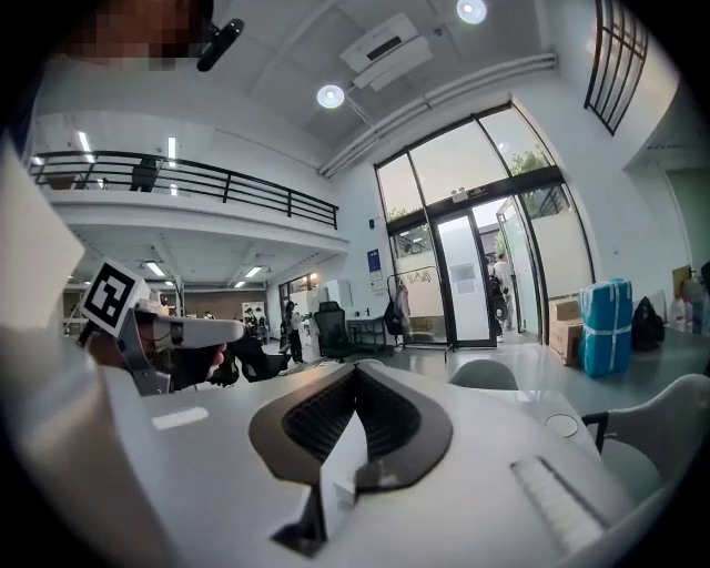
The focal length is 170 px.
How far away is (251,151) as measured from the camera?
2.486 m

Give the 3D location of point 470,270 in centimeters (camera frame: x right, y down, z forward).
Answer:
(179.1, -17.2, 236.0)

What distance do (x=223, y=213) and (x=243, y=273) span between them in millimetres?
2751

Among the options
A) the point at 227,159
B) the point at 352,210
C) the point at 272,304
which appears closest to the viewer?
the point at 227,159

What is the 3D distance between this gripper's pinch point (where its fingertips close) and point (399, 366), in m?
2.558

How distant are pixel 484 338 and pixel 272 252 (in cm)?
444.4

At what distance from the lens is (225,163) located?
6.953 ft

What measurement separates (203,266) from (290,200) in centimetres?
290.5

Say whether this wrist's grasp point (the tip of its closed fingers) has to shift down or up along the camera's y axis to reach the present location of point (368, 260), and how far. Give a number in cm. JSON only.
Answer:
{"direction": "up", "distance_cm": 48.1}

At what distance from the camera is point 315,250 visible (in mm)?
3314

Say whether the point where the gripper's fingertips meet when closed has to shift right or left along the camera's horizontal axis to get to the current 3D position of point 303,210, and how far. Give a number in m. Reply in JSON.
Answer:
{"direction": "left", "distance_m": 1.109}

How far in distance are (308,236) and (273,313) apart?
4.117 meters

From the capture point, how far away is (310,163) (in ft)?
11.381

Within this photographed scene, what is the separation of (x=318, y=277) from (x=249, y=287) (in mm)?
2963

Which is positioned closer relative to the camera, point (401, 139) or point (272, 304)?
point (401, 139)

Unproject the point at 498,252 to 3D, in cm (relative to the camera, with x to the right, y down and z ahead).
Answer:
(211.1, -43.1, 205.7)

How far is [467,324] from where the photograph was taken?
2.393 metres

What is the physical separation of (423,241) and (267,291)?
5740 mm

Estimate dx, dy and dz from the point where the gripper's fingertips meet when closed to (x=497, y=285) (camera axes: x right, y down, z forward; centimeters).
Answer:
(209.8, 1.9, 197.2)

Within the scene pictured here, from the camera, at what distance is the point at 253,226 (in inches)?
87.44

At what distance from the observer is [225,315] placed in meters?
4.875

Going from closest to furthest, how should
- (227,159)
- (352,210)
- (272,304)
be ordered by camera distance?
(227,159) < (352,210) < (272,304)

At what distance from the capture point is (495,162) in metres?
1.910

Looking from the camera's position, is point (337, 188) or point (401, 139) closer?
point (401, 139)

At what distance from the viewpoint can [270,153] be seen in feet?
9.189

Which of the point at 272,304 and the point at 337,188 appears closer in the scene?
the point at 337,188

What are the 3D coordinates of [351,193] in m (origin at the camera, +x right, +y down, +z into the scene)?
(-0.176, -2.067, 3.665)
